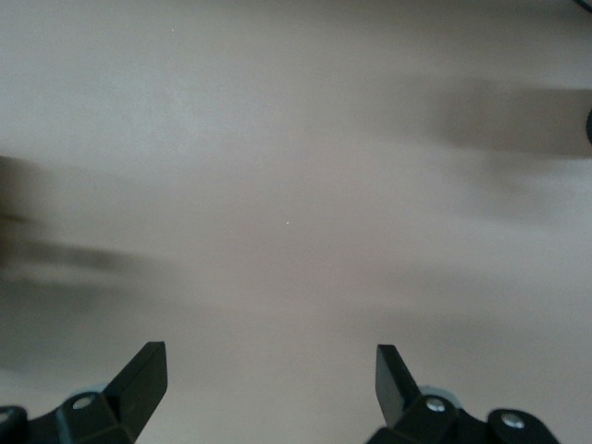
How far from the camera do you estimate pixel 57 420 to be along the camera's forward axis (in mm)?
103

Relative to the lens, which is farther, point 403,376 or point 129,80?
point 129,80

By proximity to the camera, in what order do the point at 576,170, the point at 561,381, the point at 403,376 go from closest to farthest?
the point at 403,376, the point at 576,170, the point at 561,381

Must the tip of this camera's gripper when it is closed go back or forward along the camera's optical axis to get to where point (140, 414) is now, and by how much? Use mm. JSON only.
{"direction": "back", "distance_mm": 38}

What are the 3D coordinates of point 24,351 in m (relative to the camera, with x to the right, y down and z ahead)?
(-0.462, 0.217, 0.599)

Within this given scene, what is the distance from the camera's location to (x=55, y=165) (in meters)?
0.557

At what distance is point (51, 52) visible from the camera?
0.537 m

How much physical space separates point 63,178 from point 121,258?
155mm

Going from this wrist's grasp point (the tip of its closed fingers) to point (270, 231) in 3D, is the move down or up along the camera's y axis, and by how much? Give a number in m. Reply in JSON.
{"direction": "up", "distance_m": 0.047}

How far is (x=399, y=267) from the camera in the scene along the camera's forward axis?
0.551m

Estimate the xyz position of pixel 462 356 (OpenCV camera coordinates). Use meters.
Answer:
(0.259, 0.211, 0.563)

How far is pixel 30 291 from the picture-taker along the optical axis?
585mm

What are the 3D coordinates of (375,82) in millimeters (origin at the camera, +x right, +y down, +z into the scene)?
(112, -205, 519)

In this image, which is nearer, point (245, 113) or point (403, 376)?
point (403, 376)

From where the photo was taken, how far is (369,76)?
51.9 centimetres

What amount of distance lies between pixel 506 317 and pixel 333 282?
10.80 inches

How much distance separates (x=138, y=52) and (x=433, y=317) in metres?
0.605

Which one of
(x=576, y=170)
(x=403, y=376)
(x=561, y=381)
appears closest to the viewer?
(x=403, y=376)

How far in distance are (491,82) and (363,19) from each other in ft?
0.676

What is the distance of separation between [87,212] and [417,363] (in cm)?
57.8

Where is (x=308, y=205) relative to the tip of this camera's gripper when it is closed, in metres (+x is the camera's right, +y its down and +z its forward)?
(0.026, -0.087, 0.382)

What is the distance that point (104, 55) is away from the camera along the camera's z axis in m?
0.533

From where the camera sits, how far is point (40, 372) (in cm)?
60.2

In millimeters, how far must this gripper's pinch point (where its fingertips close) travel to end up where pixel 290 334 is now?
425

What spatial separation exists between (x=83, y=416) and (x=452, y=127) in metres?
0.546

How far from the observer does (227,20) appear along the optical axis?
519 mm
